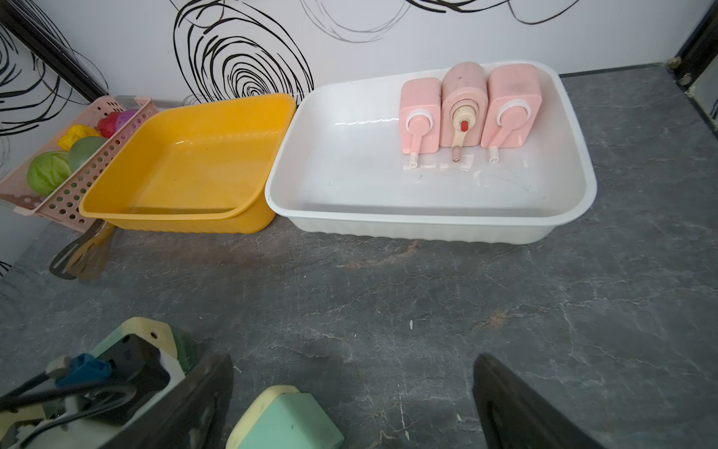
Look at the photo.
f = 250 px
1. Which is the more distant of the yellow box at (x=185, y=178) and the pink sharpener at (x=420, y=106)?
Given the yellow box at (x=185, y=178) and the pink sharpener at (x=420, y=106), the farther one from the lens is the yellow box.
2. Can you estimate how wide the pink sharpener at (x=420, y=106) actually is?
The pink sharpener at (x=420, y=106) measures 5.1 cm across.
